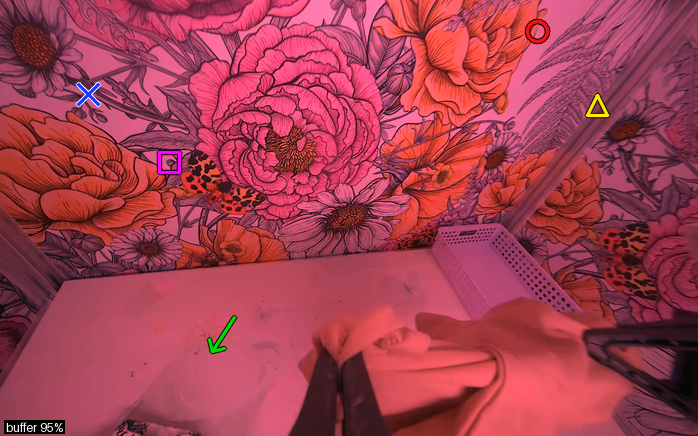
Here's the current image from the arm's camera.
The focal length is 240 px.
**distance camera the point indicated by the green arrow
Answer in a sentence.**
I'd say 47.2 centimetres.

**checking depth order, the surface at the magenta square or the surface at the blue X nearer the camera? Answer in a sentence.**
That would be the surface at the blue X.

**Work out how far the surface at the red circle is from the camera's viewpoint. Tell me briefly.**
About 44.2 centimetres.

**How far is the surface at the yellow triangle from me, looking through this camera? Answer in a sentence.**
Its depth is about 57.8 centimetres.

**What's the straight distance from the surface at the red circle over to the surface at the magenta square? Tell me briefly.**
Best guess: 69.4 centimetres.

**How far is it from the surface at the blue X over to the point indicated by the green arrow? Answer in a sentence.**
I get 44.0 centimetres.

